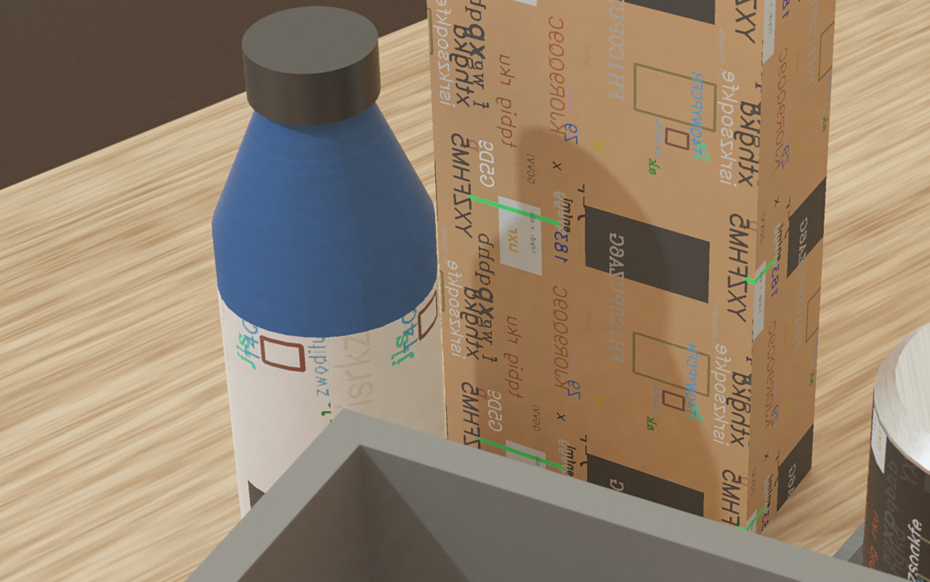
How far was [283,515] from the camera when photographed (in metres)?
0.43

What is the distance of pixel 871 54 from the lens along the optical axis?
0.88 m

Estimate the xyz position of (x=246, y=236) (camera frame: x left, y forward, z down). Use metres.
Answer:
(0.049, 0.600, -0.012)

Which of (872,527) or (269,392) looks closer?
(872,527)

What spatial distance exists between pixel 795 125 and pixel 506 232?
0.266 ft

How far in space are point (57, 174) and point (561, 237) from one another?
0.24m

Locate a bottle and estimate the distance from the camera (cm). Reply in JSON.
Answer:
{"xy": [322, 251], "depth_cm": 59.4}

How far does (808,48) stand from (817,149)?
0.108ft

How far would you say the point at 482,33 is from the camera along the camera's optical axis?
2.084 ft

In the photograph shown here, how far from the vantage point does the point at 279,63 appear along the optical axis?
581 mm

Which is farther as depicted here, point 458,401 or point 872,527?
point 458,401

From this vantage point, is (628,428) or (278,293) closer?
(278,293)

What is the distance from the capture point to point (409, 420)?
0.63 m

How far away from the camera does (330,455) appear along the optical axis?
17.44 inches

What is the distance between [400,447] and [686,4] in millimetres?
189

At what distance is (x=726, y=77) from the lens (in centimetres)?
60.4

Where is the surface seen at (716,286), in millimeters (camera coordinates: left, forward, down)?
(-60, 637, -1)

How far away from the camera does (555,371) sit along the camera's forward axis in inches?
26.78
